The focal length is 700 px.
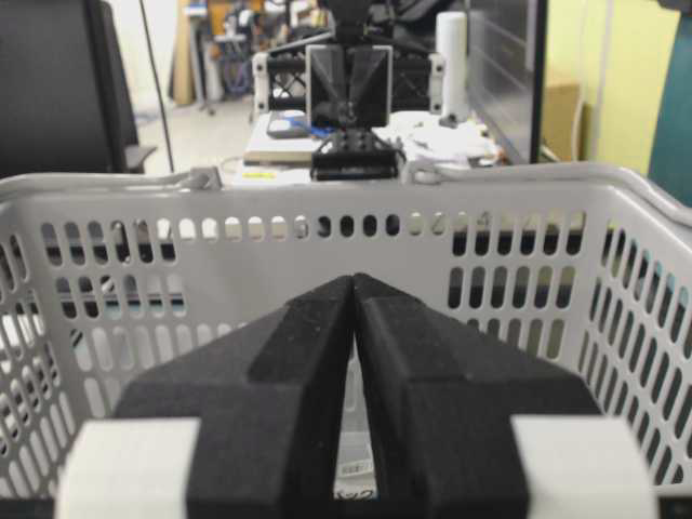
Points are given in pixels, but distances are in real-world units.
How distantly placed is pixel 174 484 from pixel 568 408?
44 millimetres

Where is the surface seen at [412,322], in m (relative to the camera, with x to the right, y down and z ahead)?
(0.011, 0.009, 0.113)

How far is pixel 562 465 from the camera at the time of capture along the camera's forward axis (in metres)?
0.076

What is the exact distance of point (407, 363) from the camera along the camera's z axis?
0.093 meters

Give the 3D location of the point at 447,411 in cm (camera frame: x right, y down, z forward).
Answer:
(1.2, 1.6, 8.0)

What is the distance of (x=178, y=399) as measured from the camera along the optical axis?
81 mm

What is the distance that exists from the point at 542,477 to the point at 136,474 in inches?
1.67

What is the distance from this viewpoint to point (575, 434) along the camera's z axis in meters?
0.077

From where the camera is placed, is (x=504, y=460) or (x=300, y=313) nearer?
(x=504, y=460)

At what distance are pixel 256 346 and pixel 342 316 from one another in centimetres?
2.7

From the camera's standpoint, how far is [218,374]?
0.088m

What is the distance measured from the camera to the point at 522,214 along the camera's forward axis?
17.95 inches

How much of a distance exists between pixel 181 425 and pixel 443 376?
3.2cm

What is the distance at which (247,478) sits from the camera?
7.7 centimetres

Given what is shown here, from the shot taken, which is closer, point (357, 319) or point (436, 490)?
point (436, 490)

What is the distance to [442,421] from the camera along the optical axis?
0.259 feet

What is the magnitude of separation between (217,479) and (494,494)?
30 millimetres

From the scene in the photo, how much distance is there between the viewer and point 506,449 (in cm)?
7.7

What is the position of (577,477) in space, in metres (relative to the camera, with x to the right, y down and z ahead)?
(0.025, 0.022, 0.073)
